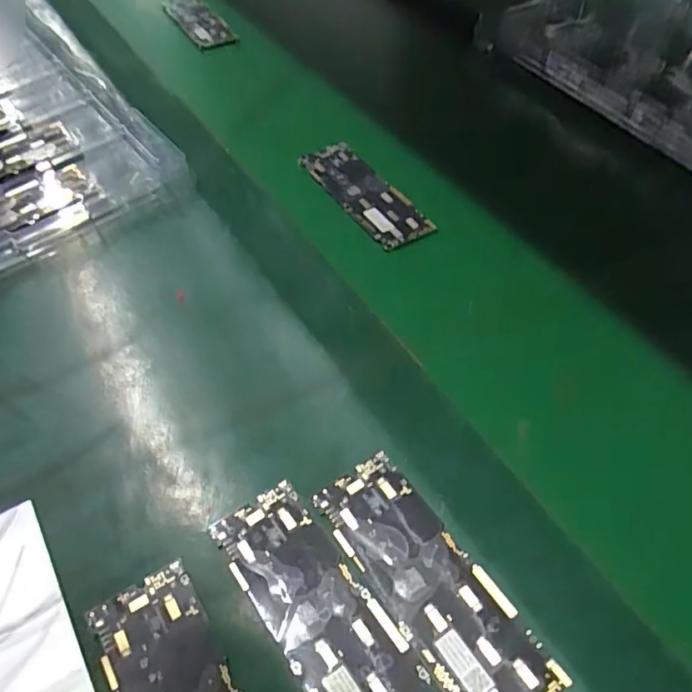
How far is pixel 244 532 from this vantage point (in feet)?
0.737

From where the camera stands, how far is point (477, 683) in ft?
0.614

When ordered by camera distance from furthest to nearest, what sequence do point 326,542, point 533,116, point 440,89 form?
point 440,89
point 533,116
point 326,542

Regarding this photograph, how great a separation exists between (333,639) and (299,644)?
0.048 feet

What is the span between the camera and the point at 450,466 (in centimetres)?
26.0

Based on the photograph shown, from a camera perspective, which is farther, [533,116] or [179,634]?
[533,116]

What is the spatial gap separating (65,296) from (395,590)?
31.3 centimetres

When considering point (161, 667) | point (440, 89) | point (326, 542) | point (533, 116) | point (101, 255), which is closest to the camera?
point (161, 667)

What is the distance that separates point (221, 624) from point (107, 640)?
0.160 ft

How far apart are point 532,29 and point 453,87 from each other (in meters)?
0.134

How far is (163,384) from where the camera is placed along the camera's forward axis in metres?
0.391

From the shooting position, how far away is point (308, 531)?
0.227 meters

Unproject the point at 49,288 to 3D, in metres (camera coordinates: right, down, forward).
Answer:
(-0.217, -0.039, 0.363)

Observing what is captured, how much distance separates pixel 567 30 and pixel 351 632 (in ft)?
2.042

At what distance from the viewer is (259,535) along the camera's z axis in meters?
0.224

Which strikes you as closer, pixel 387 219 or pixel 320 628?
pixel 320 628

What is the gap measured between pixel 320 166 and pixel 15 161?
23.9cm

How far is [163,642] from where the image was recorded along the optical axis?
0.634ft

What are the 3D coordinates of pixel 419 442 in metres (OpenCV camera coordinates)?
(0.039, 0.056, 0.274)

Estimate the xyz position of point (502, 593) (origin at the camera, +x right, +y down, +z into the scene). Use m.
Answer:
(0.067, 0.109, 0.208)

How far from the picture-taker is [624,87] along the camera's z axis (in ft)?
1.628

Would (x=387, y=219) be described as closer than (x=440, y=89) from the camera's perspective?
Yes

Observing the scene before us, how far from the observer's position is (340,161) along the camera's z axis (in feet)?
1.368
